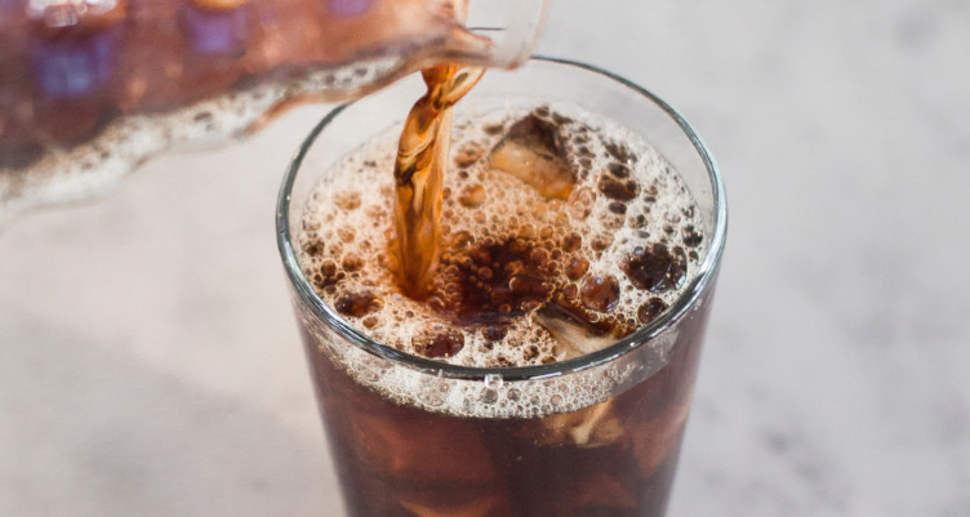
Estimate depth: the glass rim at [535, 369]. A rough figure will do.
13 inches
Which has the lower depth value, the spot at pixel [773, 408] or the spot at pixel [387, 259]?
the spot at pixel [387, 259]
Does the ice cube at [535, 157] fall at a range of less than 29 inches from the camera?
yes
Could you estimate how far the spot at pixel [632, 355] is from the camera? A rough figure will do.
13 inches
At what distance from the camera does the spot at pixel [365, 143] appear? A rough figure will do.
15 inches
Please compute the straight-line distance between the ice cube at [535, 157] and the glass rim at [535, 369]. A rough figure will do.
3 inches
